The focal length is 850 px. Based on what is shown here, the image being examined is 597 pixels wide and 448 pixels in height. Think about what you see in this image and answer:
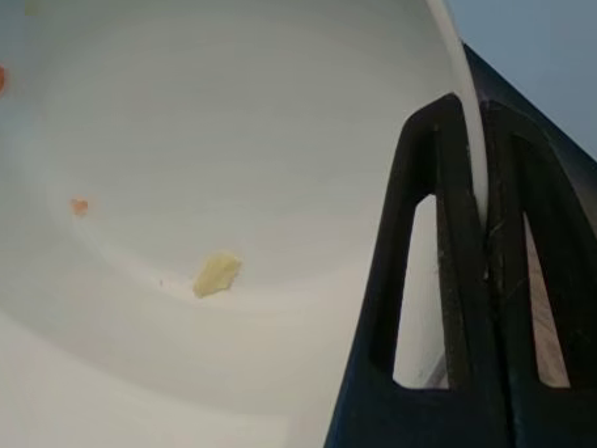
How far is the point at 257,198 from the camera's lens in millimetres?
174

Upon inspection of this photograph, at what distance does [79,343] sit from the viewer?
0.171 meters

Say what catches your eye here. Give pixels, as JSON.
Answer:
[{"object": "dish", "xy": [88, 100]}]

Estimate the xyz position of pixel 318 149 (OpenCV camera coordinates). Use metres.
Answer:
(0.004, -0.015, 0.167)

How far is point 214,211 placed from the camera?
0.175 m

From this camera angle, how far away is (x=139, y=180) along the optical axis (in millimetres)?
174

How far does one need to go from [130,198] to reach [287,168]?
3.2 cm

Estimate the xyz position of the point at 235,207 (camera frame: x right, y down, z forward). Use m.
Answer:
(-0.013, -0.003, 0.175)

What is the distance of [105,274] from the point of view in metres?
0.173

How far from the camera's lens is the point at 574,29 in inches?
32.32

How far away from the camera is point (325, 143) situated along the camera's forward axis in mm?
166

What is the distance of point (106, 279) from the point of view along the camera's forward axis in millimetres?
173
